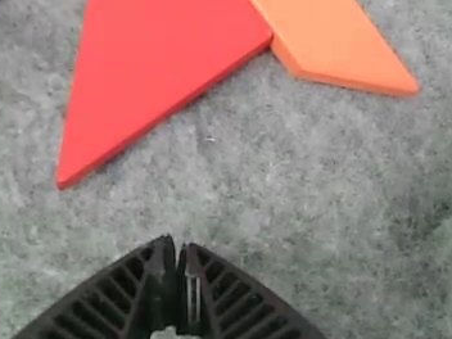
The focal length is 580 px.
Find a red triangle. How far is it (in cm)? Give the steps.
Pixel: (171, 26)
Edge pixels: (84, 20), (259, 52)
Size in the image = √((259 − 84)² + (52 − 20)²) = 178 px
True size ≈ 4.5 cm
Distance from the camera = focal length × true size ÷ size in the image = 580 × 4.5 ÷ 178 = 14.7 cm
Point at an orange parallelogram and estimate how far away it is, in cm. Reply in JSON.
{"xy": [328, 41], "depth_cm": 15.7}
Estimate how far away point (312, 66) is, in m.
0.155
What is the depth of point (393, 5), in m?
0.172
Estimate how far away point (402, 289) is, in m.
0.155
